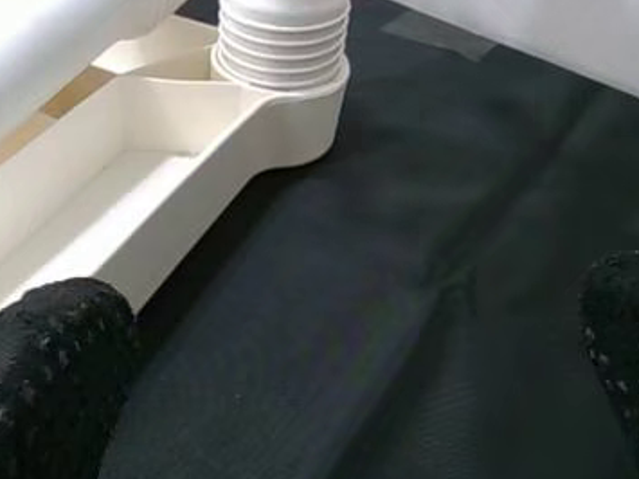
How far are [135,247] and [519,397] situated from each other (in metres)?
0.129

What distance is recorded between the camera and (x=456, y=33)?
1.373 ft

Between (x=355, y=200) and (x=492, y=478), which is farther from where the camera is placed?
(x=355, y=200)

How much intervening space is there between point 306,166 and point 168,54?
7.5 cm

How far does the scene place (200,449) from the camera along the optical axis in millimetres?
205

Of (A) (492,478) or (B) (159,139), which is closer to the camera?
(A) (492,478)

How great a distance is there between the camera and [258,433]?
0.694ft

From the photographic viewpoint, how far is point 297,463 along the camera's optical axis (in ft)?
0.677

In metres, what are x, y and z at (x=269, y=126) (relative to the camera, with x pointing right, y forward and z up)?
(-0.020, 0.282, 0.043)

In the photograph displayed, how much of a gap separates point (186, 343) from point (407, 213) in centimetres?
10.4

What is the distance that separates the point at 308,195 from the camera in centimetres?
28.7

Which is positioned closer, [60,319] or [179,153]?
[60,319]

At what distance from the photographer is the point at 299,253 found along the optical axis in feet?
0.867

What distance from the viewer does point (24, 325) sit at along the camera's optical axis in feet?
0.255

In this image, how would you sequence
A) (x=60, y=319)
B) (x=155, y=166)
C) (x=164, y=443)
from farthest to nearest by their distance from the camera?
(x=155, y=166)
(x=164, y=443)
(x=60, y=319)

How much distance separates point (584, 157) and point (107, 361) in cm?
29.8

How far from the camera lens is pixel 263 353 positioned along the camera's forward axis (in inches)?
9.12

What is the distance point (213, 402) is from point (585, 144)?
0.742ft

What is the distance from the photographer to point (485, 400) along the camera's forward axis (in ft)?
0.746

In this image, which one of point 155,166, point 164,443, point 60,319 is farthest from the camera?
point 155,166

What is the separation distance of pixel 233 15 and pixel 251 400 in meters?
0.142

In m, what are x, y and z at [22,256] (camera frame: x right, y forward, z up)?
(-0.100, 0.243, -0.006)

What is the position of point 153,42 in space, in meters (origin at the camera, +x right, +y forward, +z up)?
(-0.070, 0.304, 0.082)
